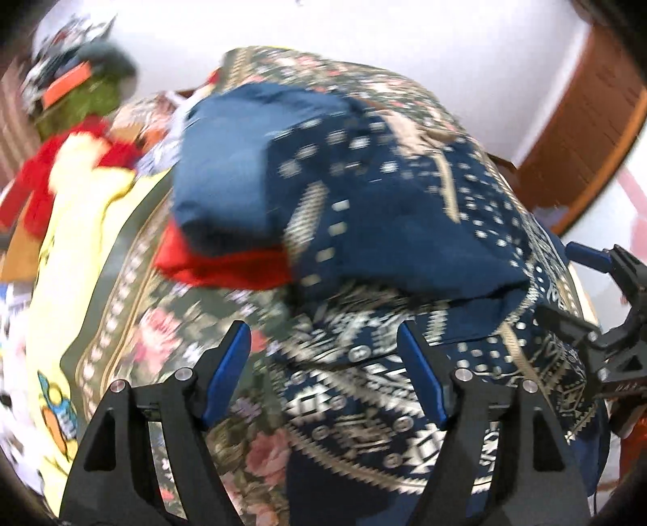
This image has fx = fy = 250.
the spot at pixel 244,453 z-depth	15cm.
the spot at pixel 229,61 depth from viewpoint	40cm.
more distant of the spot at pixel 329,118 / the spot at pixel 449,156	The spot at pixel 449,156.
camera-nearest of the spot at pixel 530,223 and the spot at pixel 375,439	The spot at pixel 375,439.
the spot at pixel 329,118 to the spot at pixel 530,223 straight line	47cm.
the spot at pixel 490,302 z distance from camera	20cm.
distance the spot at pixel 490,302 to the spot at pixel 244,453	26cm.
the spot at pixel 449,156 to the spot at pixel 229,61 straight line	51cm.
